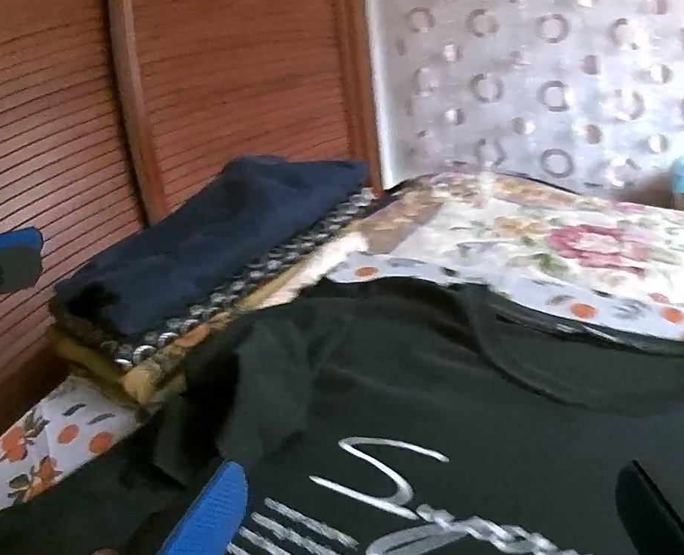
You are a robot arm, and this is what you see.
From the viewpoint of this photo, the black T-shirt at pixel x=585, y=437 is 21.4 centimeters away.
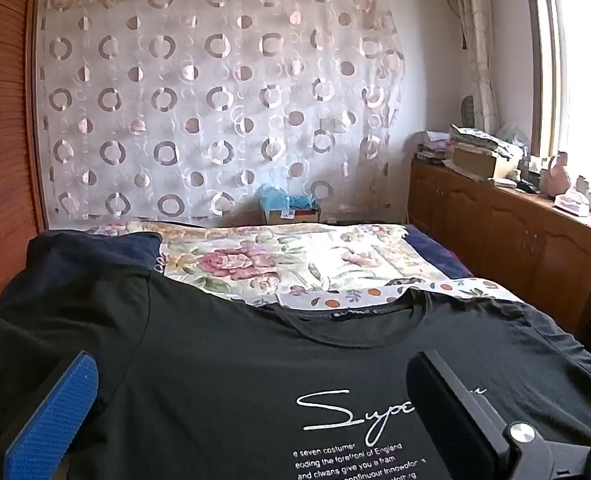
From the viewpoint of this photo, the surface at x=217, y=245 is 132.3 centimeters away.
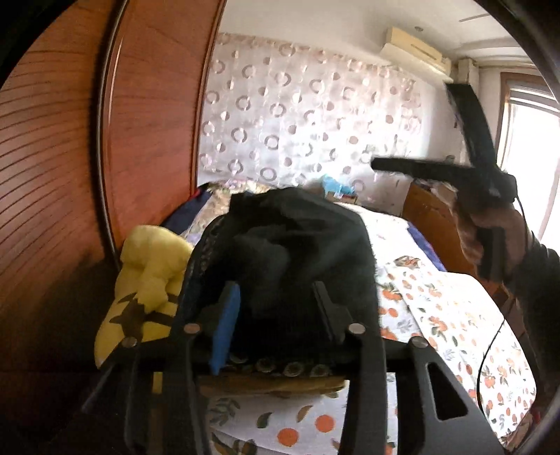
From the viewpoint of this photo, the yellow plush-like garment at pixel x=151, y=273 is 34.2 centimeters away.
